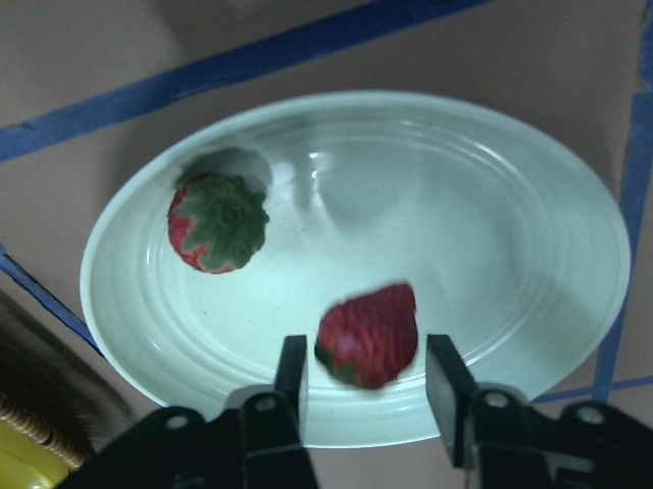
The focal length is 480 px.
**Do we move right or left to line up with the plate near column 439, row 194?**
It's right for the plate near column 439, row 194.

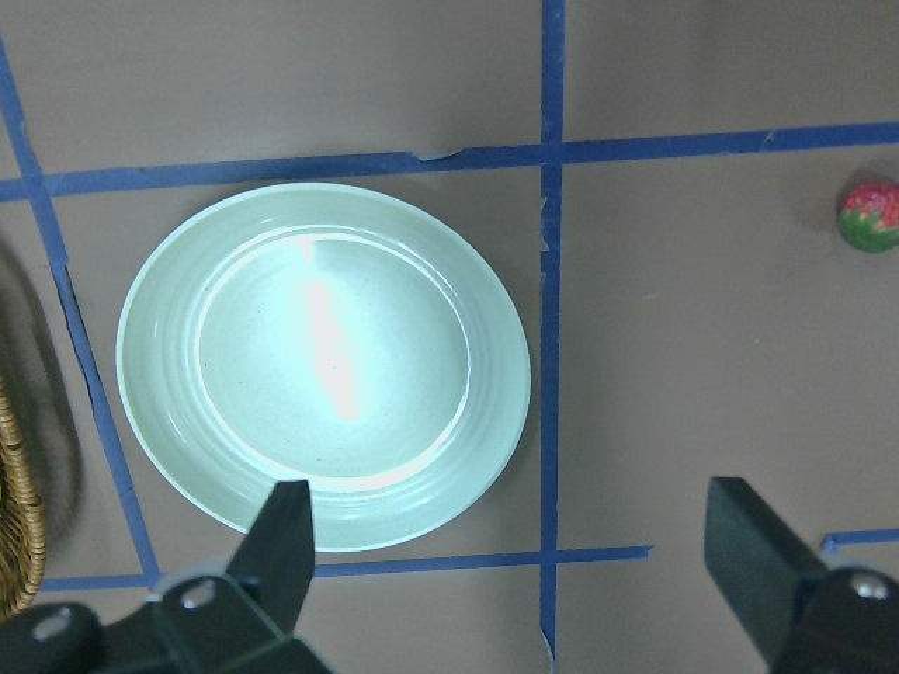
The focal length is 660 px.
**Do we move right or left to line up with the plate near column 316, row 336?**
It's left for the plate near column 316, row 336.

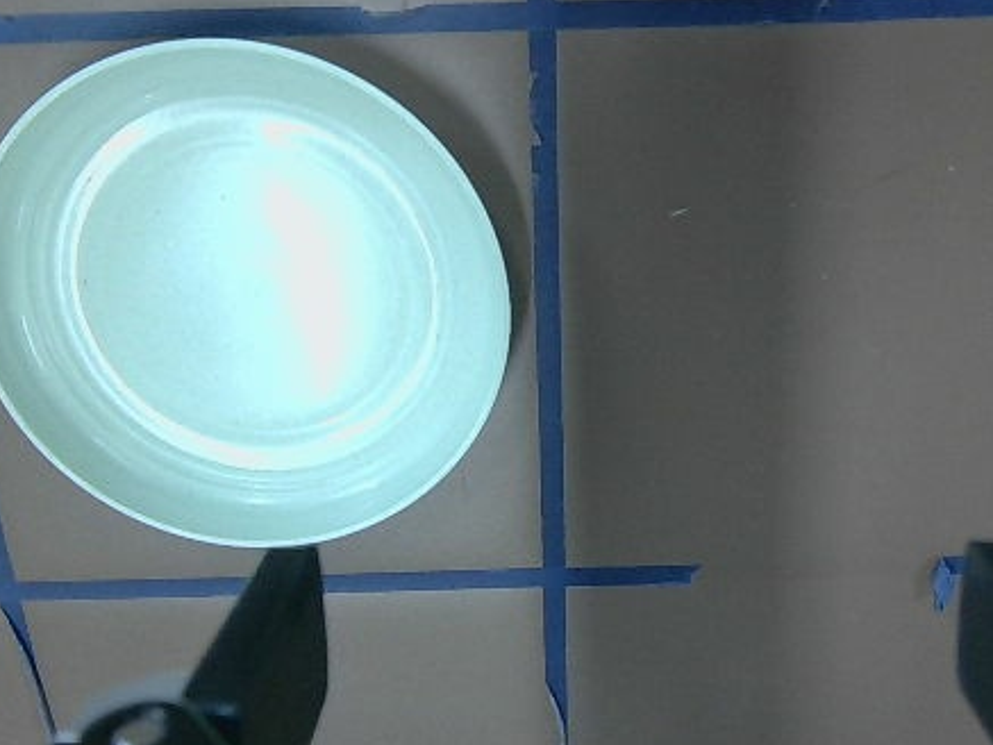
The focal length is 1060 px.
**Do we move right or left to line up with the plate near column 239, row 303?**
It's left for the plate near column 239, row 303.

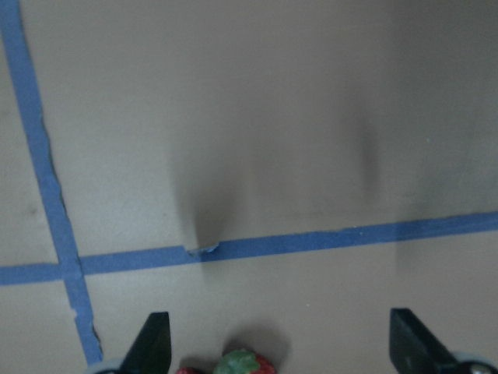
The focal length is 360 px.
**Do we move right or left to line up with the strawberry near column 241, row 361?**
It's left for the strawberry near column 241, row 361.

